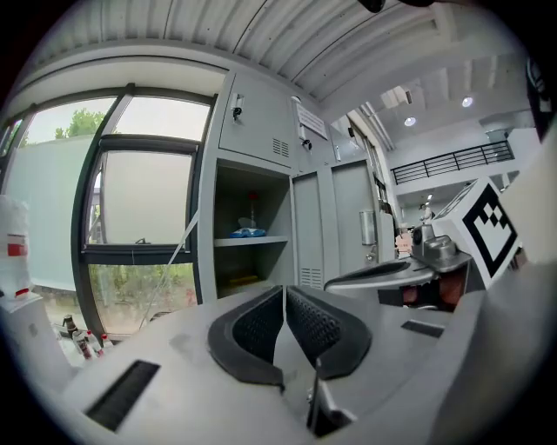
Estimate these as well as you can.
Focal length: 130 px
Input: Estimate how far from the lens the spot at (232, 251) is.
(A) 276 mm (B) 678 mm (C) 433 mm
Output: B
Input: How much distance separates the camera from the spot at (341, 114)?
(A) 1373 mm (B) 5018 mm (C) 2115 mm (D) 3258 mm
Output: A
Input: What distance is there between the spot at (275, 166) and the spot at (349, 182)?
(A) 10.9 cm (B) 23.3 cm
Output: B
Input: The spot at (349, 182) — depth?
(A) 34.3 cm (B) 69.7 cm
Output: A
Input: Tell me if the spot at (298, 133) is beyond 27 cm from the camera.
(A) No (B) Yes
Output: B
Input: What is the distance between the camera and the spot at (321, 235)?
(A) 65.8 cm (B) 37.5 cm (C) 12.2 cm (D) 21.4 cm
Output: B
